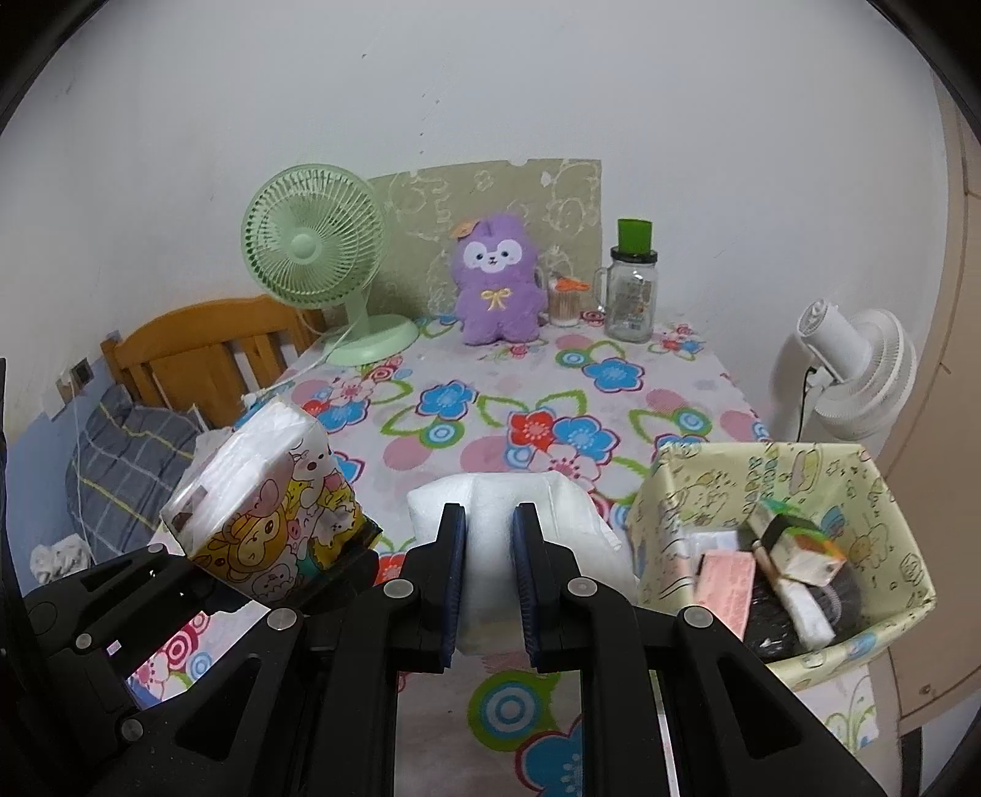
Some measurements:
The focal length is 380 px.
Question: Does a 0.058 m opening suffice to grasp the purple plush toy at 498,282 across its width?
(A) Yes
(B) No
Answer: B

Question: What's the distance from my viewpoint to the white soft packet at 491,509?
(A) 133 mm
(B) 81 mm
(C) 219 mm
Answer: A

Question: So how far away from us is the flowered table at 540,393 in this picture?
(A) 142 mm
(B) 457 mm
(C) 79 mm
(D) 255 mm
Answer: B

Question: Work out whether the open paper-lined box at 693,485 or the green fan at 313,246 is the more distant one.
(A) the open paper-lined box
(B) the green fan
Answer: B

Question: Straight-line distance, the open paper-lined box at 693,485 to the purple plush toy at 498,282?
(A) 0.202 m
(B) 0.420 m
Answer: B

